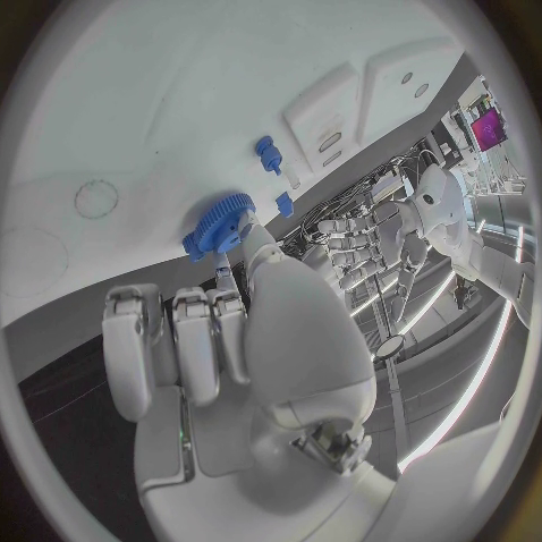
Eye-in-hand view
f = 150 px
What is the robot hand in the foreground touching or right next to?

Its fingertips are at a blue toothed gear by the edge of the white surface.

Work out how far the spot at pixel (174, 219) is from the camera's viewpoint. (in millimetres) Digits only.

102

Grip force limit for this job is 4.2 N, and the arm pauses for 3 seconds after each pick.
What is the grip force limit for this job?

The grip force limit is 4.2 N.

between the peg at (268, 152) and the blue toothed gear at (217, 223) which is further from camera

blue toothed gear

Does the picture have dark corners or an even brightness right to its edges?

The corners are dark, outside a rounded, fisheye-like view.

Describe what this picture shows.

A wide-angle view shows a pale robot hand at a blue gear on a white surface, with smaller blue parts nearby and another robot hand to the right.

